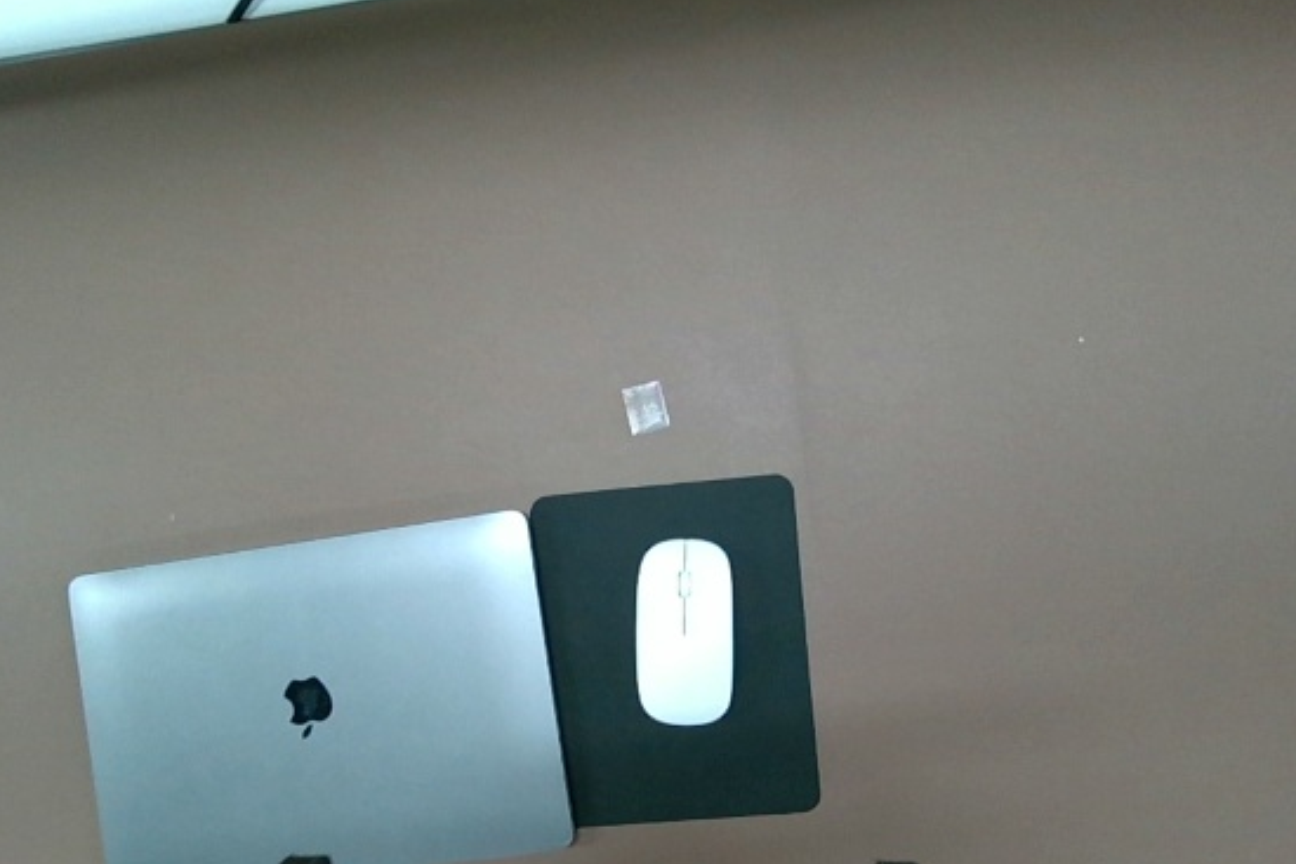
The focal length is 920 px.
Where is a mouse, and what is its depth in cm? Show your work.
Location: (684, 599)
Edge pixels: (684, 540), (684, 726)
Apparent span = 726 - 540 = 186 px
Actual span: about 11.4 cm
Distance from the camera = focal length * actual span / apparent span = 920 * 11.4 / 186 = 56.4 cm
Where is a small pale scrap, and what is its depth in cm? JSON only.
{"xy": [642, 399], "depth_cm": 55.9}
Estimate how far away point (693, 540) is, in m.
0.556
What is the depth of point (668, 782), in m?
0.565
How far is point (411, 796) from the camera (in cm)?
56.5
